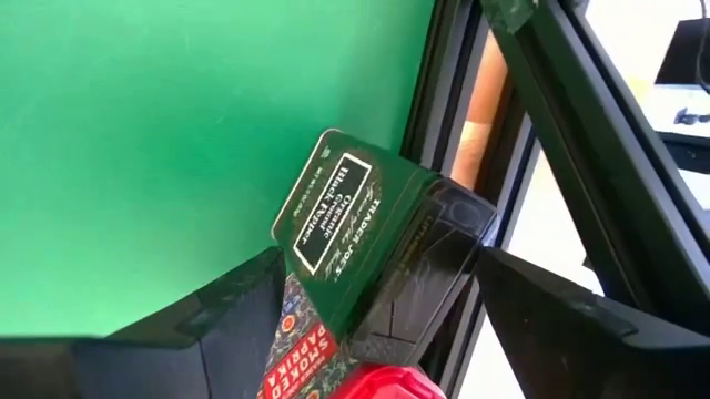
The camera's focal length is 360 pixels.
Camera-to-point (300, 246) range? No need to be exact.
13 centimetres
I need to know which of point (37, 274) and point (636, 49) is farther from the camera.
point (636, 49)
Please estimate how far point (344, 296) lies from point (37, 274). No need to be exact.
12 centimetres
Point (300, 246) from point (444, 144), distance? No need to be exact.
9 centimetres
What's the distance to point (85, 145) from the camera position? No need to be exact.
13 centimetres
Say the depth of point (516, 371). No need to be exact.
9 centimetres
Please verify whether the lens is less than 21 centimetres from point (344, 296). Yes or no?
yes
